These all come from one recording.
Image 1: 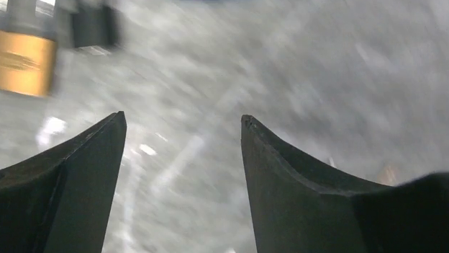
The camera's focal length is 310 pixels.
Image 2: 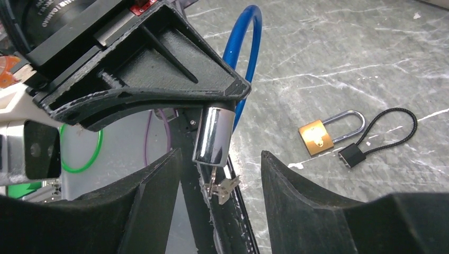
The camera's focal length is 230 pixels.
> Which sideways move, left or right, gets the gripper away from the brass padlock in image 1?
Right.
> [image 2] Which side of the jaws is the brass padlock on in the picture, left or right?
Right.
